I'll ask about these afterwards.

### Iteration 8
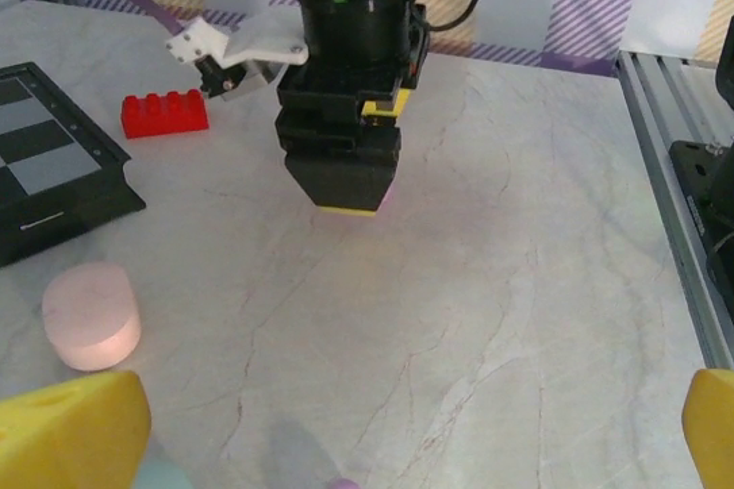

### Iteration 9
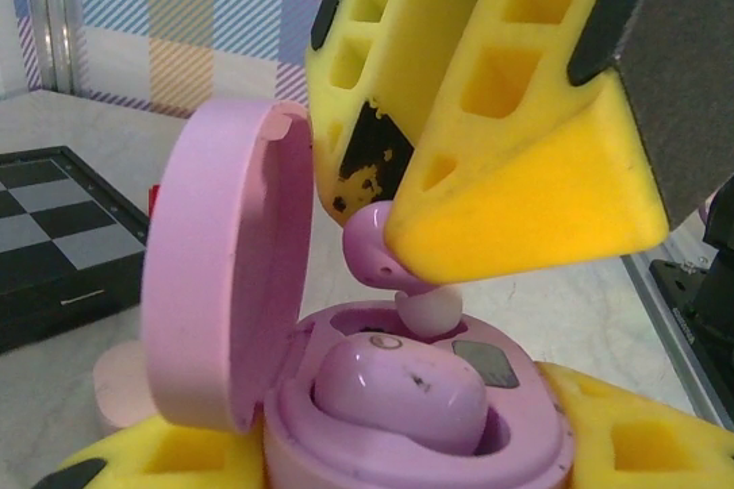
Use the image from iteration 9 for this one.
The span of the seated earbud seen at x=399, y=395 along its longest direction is 2.0 cm.
